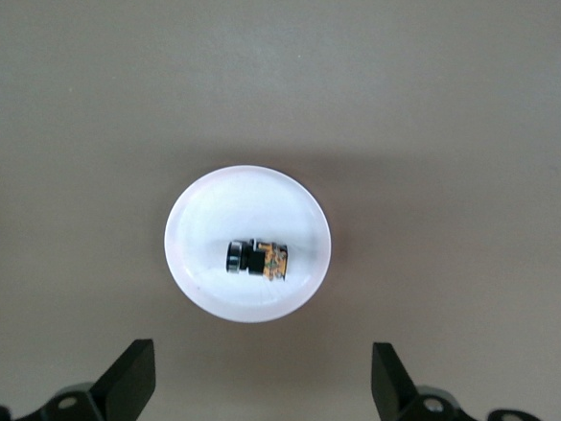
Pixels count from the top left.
pixel (282, 283) camera depth: 0.436 metres
depth reading for pixel (532, 39): 0.366 metres
estimated depth of pixel (490, 141): 0.392 metres
measured depth of pixel (430, 75): 0.377 metres
